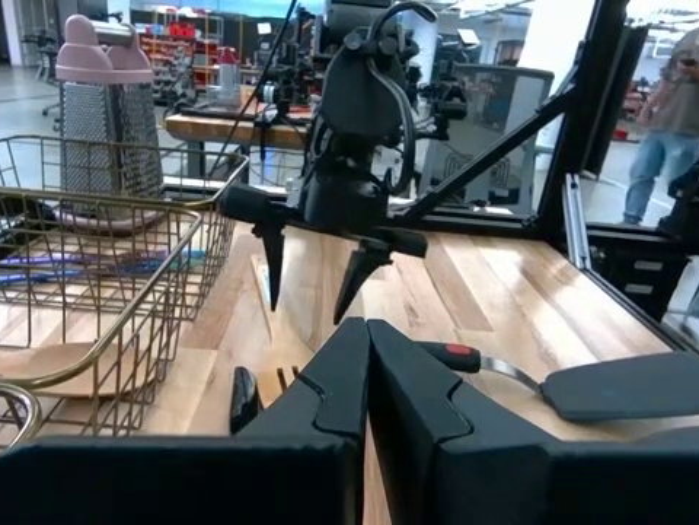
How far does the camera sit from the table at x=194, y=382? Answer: 37.0 centimetres
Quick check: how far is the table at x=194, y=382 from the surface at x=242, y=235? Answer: 34.7 centimetres
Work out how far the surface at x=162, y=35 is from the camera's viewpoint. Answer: 368.5 centimetres
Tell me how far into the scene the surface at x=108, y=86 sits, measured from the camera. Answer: 57.3 centimetres
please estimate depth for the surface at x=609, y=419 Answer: 36.2 centimetres
